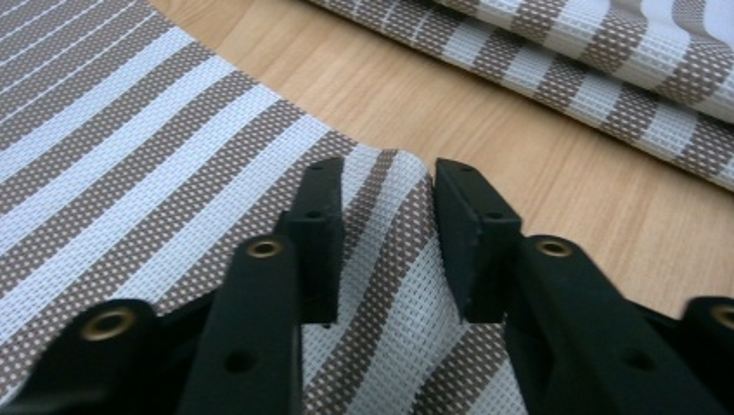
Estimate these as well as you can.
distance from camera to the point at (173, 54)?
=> about 0.143 m
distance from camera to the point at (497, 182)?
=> about 0.123 m
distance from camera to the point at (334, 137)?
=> about 0.126 m
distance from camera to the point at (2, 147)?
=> about 0.123 m
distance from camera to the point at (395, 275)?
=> about 0.091 m
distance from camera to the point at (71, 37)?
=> about 0.146 m
